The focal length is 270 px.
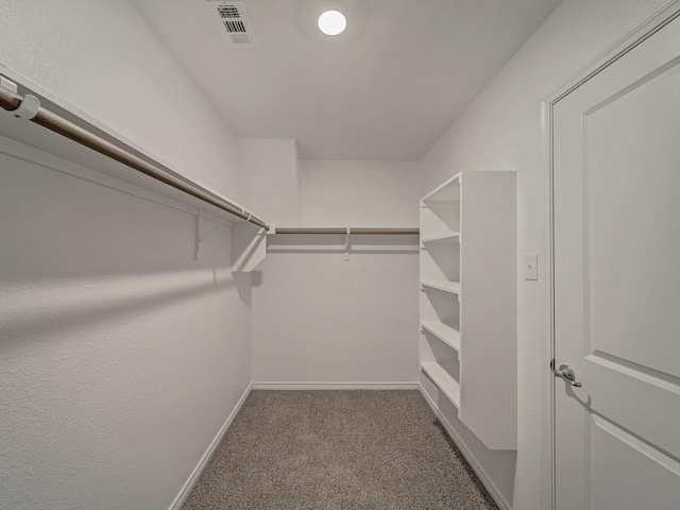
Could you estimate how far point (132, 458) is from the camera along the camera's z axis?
1.06 meters

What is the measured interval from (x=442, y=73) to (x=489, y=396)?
1761 millimetres

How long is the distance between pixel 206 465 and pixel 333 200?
2371 millimetres

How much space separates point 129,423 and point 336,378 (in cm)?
198

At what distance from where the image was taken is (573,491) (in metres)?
1.04

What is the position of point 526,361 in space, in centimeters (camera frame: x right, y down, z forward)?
(90, 51, 129)

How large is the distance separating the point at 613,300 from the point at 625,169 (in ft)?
1.41

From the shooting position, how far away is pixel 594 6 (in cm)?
96

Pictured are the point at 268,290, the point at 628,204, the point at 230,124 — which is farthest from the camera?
the point at 268,290

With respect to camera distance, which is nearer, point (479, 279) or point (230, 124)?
point (479, 279)

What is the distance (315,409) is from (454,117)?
2.64 m

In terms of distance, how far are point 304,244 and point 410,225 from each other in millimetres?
1147

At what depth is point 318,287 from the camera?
9.14ft

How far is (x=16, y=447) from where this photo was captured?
0.68 metres

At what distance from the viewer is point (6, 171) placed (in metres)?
0.67

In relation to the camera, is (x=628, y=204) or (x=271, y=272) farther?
(x=271, y=272)

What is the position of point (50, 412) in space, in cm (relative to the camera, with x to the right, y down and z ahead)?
(-83, 45, 77)

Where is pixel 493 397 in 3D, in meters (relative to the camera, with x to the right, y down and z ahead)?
(0.78, 0.72, 1.36)

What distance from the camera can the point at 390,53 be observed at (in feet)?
4.48

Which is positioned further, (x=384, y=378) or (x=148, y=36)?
(x=384, y=378)

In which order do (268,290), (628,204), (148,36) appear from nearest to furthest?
(628,204) < (148,36) < (268,290)

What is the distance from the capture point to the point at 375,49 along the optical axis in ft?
4.38

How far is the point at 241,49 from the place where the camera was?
133cm
